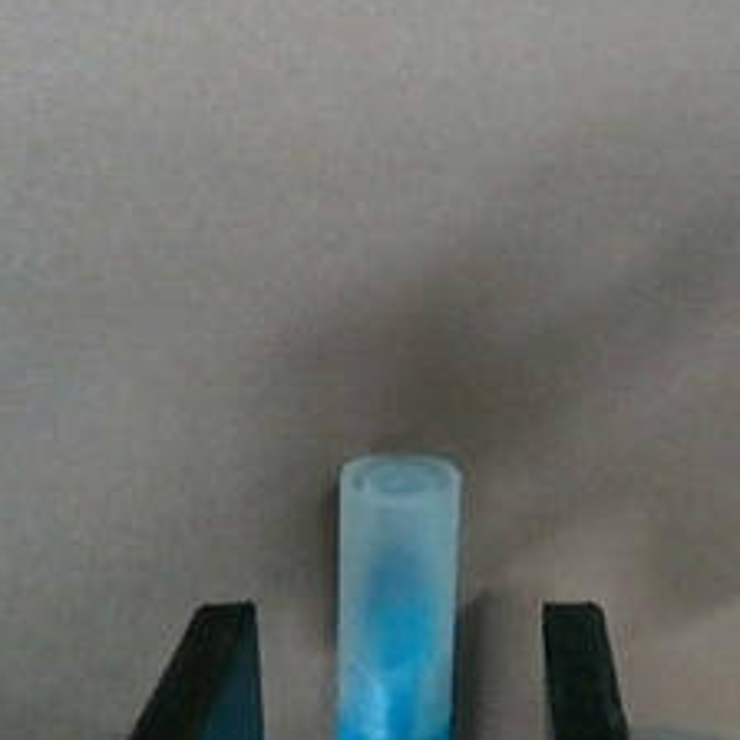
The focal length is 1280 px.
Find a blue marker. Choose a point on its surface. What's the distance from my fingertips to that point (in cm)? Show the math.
Where the fingertips would meet: pixel (399, 672), depth ≈ 16.4 cm
Blue marker: pixel (398, 523), depth ≈ 15.7 cm
Forward = object depth - fingertip depth = 15.7 - 16.4 = -0.7 cm
Right of the fingertips ≈ 0.0 cm
Down from the fingertips ≈ -2.1 cm
Straight-line distance = √(forward² + right² + down²) = √((-0.7)² + 0.0² + (-2.1)²) = 2.2 cm
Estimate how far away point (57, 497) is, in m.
0.17
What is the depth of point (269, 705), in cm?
17.8
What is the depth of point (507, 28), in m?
0.16
